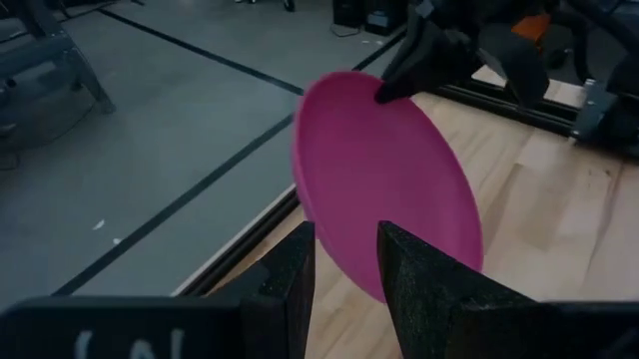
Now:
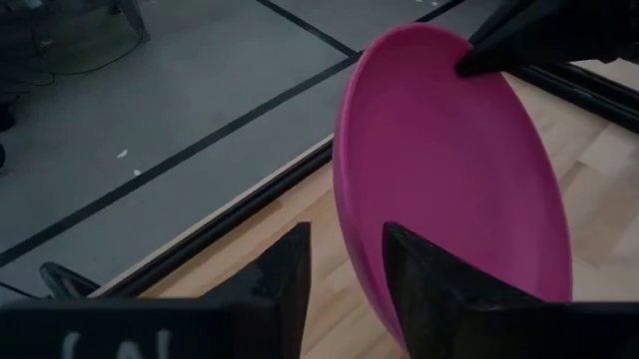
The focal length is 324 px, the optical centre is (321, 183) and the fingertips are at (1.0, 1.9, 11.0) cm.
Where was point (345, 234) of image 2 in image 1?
[329, 254]
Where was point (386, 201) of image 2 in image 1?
[349, 221]
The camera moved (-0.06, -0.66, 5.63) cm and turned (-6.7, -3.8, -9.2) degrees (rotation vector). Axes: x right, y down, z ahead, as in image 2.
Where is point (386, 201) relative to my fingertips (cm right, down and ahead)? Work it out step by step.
Same point in image 1: (349, 221)
Lens distortion: small, but the point shifts too little to triangulate reliably
Depth: about 15.7 cm
Right of the camera = (x - centre x) * depth / focal length = (386 - 321) * 15.7 / 324 = 3.1 cm
Down from the camera = (y - centre y) * depth / focal length = (201 - 183) * 15.7 / 324 = 0.9 cm
From the fingertips = (right, down, depth) - fingertips = (3.1, 0.9, 15.7) - (1.0, 1.9, 11.0) = (2.1, -1.0, 4.7) cm
Between the fingers? no
